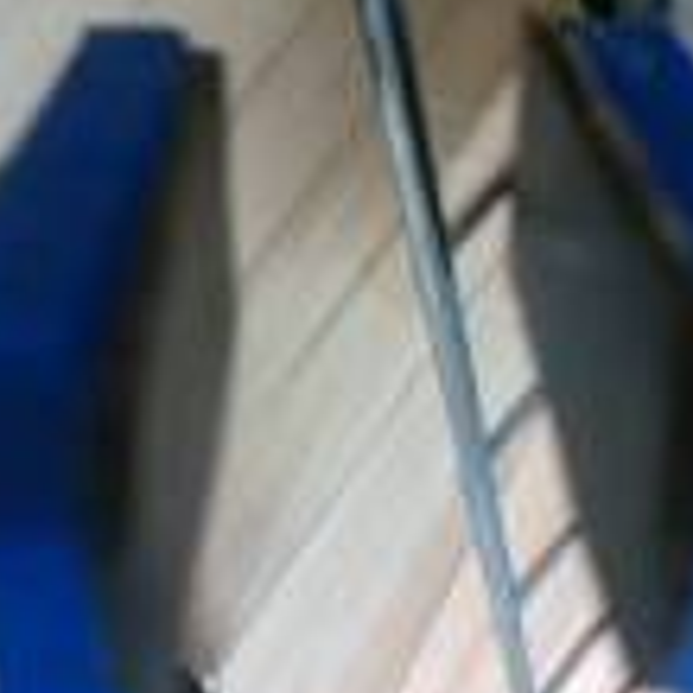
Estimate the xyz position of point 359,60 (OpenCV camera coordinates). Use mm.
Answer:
(3, -48, 175)

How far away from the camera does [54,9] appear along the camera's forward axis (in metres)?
0.130

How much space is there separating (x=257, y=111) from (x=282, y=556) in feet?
0.312

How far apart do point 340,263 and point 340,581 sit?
8.1 centimetres

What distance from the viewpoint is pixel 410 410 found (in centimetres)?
23.0

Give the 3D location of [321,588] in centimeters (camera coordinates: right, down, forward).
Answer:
(-0.7, 5.3, 23.1)

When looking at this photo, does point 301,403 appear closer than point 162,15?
No

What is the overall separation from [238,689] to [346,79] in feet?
0.422

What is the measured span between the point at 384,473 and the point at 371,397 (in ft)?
0.079

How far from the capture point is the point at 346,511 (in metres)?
0.227

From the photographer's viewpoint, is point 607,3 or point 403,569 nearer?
point 607,3

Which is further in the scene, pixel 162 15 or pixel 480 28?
pixel 480 28

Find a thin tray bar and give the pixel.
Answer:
[460, 384]

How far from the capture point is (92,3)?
13.4 centimetres

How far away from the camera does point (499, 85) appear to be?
208 mm

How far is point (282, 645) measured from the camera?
227 millimetres

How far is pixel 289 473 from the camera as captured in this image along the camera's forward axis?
0.205 metres

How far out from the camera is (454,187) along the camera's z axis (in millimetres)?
210
